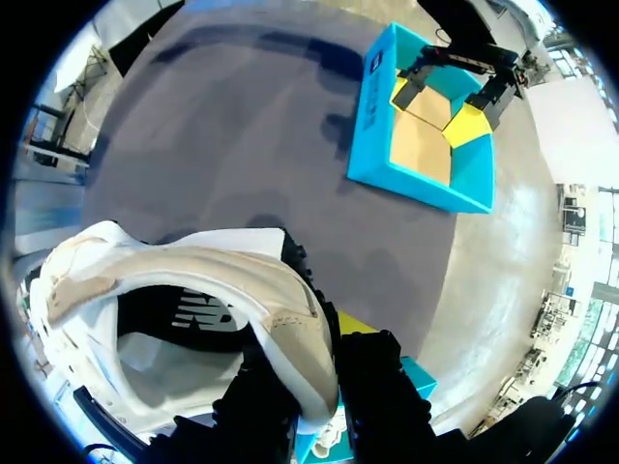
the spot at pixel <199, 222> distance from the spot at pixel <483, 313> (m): 2.862
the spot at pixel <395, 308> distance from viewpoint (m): 0.445
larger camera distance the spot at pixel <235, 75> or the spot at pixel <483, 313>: spot at pixel <483, 313>
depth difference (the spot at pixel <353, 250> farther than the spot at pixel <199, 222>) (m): 0.079
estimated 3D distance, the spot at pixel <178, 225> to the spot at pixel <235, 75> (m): 0.326
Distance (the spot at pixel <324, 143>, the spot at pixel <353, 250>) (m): 0.217
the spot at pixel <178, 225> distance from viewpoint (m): 0.307
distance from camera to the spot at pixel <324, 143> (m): 0.359
